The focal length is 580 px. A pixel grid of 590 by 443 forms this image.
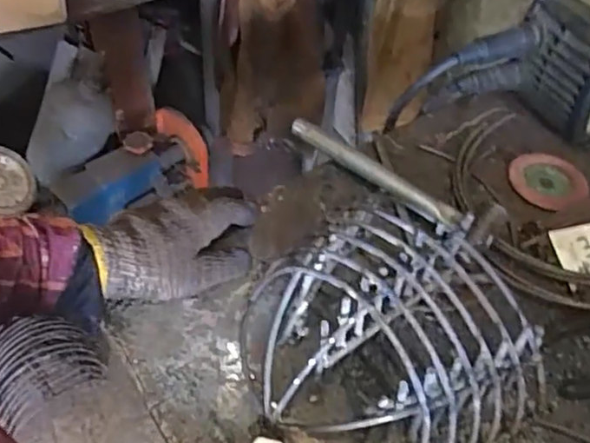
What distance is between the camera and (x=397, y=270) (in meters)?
0.441

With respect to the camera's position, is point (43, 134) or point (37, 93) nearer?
point (43, 134)

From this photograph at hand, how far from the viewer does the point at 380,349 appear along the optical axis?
0.518 m

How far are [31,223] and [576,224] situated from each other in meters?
0.513

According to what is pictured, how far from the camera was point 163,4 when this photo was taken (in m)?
1.462

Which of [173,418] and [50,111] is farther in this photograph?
[50,111]

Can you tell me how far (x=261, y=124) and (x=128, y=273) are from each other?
857 millimetres

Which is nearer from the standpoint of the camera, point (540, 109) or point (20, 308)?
point (20, 308)

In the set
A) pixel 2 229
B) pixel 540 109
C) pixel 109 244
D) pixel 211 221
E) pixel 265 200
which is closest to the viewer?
pixel 2 229

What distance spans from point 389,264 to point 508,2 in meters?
0.887

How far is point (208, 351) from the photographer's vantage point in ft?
1.635

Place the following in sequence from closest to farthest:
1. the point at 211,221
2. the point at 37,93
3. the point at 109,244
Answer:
the point at 109,244, the point at 211,221, the point at 37,93

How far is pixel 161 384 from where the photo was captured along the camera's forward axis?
0.474m

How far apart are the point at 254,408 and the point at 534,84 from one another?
50.4cm

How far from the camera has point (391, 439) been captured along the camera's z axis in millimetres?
469

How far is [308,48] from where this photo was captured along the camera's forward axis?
1127 millimetres

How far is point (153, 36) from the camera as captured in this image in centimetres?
143.5

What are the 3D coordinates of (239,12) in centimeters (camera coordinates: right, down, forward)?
(-10.1, -37.8, 102.9)

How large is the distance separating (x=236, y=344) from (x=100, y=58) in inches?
35.93

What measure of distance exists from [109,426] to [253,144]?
28.52 inches

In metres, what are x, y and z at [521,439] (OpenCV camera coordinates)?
(0.180, 0.174, 0.487)

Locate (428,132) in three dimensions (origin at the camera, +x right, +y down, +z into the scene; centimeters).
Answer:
(16.1, -10.9, 71.3)

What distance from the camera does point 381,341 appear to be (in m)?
0.520
